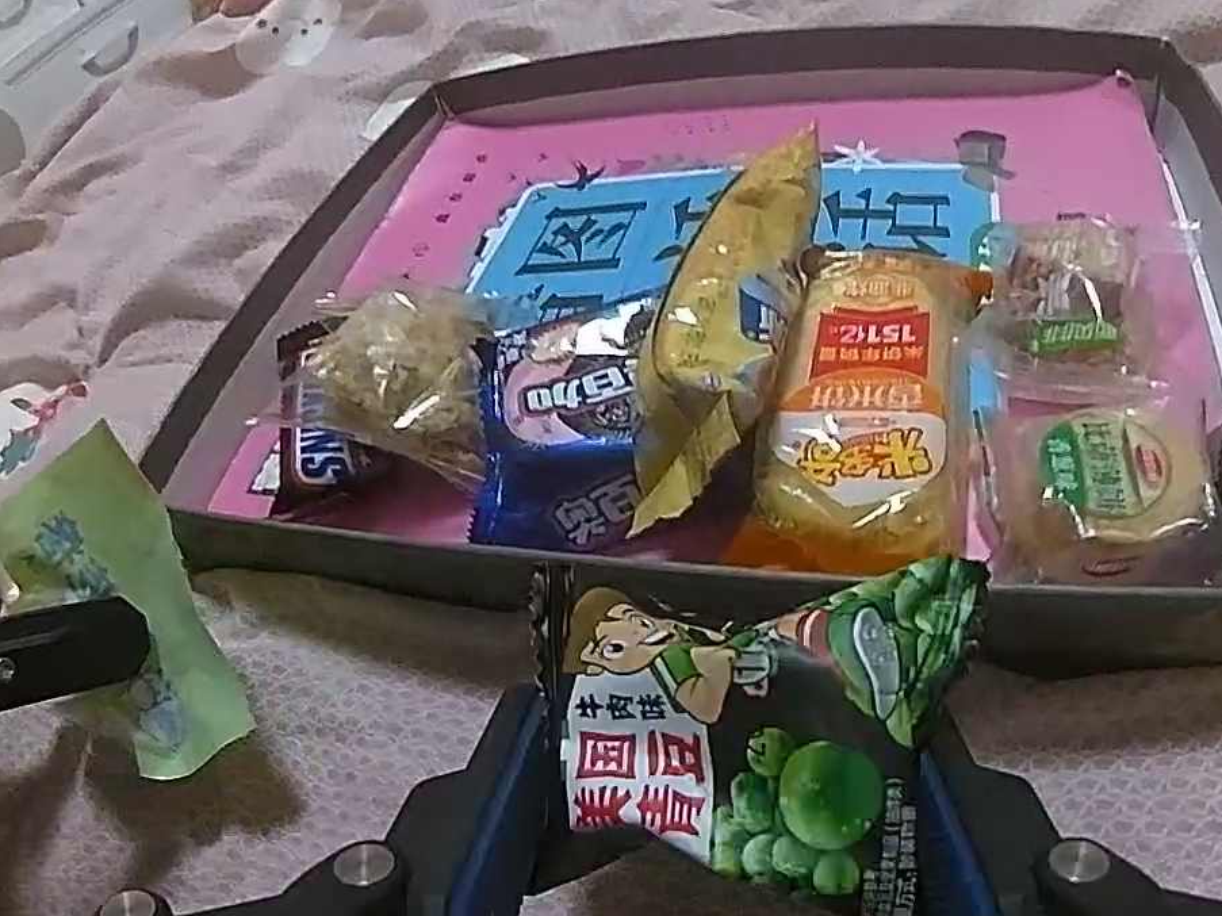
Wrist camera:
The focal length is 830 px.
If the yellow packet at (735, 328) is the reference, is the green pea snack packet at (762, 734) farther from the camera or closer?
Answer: closer
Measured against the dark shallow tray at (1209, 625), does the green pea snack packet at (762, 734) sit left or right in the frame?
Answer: left
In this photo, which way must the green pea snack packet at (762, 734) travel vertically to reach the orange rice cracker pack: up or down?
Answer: up
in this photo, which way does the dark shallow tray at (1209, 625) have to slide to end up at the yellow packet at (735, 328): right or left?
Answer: left
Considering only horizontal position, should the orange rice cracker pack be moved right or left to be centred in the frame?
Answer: left
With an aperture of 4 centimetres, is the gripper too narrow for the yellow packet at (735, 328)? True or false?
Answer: false
